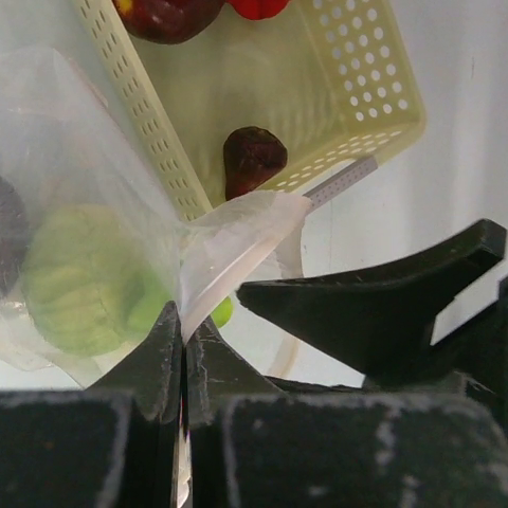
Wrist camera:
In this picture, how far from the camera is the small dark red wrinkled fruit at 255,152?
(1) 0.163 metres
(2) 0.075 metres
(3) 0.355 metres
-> 3
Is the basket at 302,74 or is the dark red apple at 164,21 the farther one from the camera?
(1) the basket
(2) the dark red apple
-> 1
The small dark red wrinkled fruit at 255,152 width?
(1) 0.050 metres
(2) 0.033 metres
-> 1
